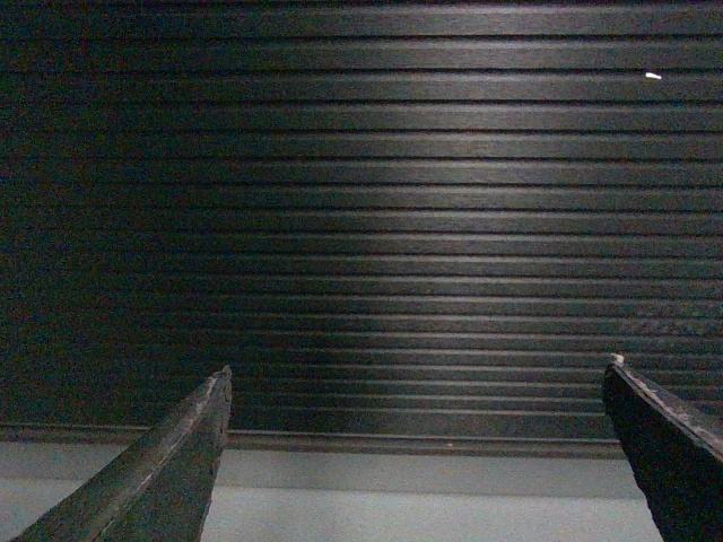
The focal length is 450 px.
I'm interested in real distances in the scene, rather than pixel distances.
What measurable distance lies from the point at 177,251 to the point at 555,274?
35.4cm

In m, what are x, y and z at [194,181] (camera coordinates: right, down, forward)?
(-0.152, -0.086, 0.392)

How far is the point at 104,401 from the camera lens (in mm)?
514

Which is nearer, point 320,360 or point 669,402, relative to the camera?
point 669,402

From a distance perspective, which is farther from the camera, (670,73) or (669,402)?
(670,73)

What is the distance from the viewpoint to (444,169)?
1.246ft

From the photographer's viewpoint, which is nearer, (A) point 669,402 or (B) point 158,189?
(A) point 669,402

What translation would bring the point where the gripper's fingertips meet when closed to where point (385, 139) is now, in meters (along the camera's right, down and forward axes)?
(0.004, -0.137, 0.266)

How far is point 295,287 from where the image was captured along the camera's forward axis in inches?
17.47

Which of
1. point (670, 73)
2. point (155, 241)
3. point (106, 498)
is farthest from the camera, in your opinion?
point (155, 241)

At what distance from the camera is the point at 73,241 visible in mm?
418

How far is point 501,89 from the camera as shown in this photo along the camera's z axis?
346mm

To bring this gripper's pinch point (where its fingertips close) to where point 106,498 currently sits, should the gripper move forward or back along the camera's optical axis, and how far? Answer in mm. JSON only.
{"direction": "back", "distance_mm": 36}

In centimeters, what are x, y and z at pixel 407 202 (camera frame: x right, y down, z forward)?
(3.2, -6.7, 39.2)

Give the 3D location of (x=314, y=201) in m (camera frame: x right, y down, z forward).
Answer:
(-0.048, -0.069, 0.394)

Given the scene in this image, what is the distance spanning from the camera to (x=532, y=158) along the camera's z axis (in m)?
0.38

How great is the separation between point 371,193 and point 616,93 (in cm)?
20.4

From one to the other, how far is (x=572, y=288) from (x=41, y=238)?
49.8 centimetres

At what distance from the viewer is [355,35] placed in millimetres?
336

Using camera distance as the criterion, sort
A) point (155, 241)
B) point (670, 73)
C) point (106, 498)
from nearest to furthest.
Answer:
point (106, 498), point (670, 73), point (155, 241)

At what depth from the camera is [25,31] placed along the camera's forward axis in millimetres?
335

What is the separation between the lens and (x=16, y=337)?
46.9 cm

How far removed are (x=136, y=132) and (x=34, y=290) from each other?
20.6 cm

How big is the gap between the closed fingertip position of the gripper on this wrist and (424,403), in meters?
0.43

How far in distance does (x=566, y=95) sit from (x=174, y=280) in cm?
37.9

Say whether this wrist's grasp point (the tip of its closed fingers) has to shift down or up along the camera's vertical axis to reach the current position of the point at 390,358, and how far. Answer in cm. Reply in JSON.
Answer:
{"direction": "down", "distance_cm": 6.0}

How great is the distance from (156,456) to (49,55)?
0.40 metres
